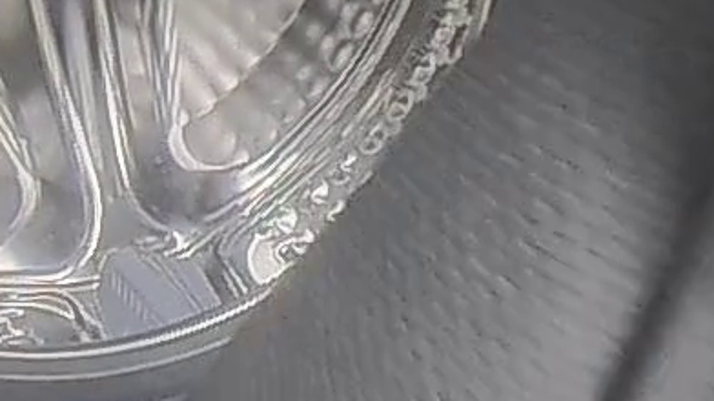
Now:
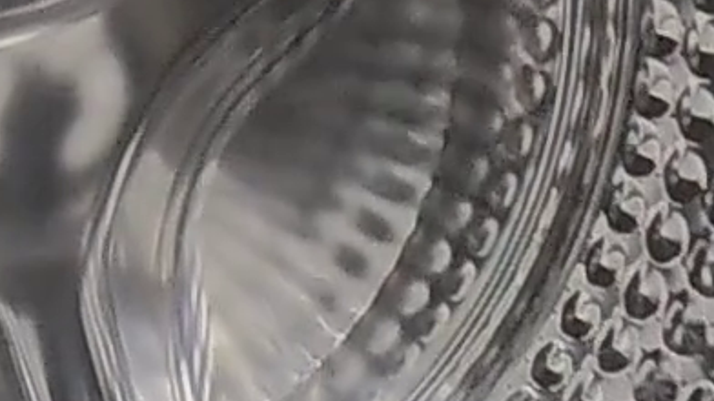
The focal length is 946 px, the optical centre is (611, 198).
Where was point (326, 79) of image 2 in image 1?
out of view
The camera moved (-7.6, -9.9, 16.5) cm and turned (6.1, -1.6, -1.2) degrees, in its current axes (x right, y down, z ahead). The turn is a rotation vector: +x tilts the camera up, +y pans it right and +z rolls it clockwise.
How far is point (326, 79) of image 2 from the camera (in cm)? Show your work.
Match in image 1: out of view, so can't triangulate
Depth by eye ≈ 35.7 cm
